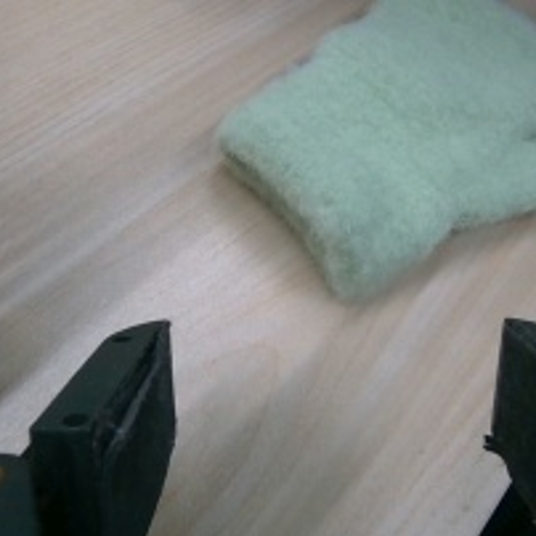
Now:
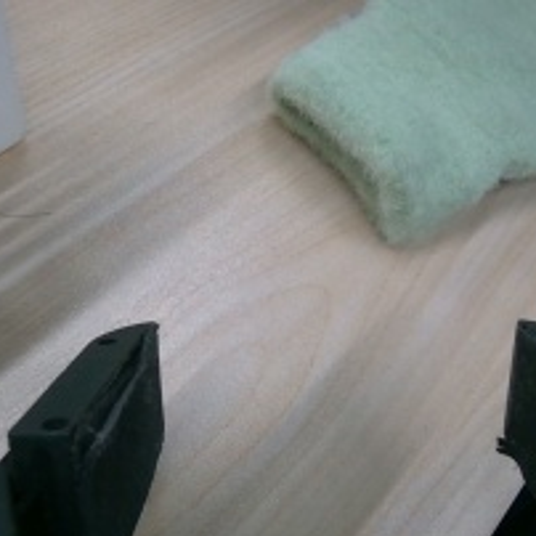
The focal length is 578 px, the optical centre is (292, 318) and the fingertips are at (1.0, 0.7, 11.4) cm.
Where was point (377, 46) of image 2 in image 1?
[325, 97]
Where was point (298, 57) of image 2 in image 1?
[244, 110]
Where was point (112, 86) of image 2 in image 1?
[57, 138]
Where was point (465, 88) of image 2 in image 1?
[415, 140]
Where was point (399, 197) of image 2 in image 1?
[346, 257]
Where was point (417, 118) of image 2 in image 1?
[364, 174]
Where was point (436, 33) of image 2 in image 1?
[385, 81]
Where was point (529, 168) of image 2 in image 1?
[480, 219]
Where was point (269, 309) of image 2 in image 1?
[215, 373]
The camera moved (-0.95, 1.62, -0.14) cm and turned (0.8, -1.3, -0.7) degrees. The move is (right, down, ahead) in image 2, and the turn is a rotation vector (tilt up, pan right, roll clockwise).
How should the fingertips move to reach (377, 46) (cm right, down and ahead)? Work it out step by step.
Same point in image 1: (325, 97)
Lens distortion: small
Without the rotation = (325, 97) rotated by (-0.8, 1.3, 0.7) degrees = (341, 106)
Disparity in y = 106 − 46 = 60 px
Pixels from centre = 106 − 318 = -212 px
Depth = (focal length × move down − pixels from centre × move ahead) ÷ disparity = (578 × 1.62 − (-212) × (-0.14)) ÷ 60 = (936.36 − 29.68) ÷ 60 = 906.68 ÷ 60 = 15.1 cm
Right of the camera = (x − centre x) × depth ÷ focal length = (377 − 292) × 15.1 ÷ 578 = 2.2 cm
Down from the camera = (y − centre y) × depth ÷ focal length = (46 − 318) × 15.1 ÷ 578 = -7.1 cm
From the fingertips = (right, down, depth) − fingertips = (2.2, -7.1, 15.1) − (1.0, 0.7, 11.4) = (1.2, -7.8, 3.7) cm
Is that point where the fingertips would close? no
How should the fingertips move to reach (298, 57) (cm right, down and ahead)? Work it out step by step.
Same point in image 1: (244, 110)
Lens distortion: small
Without the rotation = (244, 110) rotated by (-0.8, 1.3, 0.7) degrees = (260, 119)
Disparity in y = 119 − 57 = 62 px
Pixels from centre = 119 − 318 = -199 px
Depth = (focal length × move down − pixels from centre × move ahead) ÷ disparity = (578 × 1.62 − (-199) × (-0.14)) ÷ 62 = (936.36 − 27.86) ÷ 62 = 908.5 ÷ 62 = 14.7 cm
Right of the camera = (x − centre x) × depth ÷ focal length = (298 − 292) × 14.7 ÷ 578 = 0.2 cm
Down from the camera = (y − centre y) × depth ÷ focal length = (57 − 318) × 14.7 ÷ 578 = -6.6 cm
From the fingertips = (right, down, depth) − fingertips = (0.2, -6.6, 14.7) − (1.0, 0.7, 11.4) = (-0.8, -7.3, 3.3) cm
Is that point where the fingertips would close? no
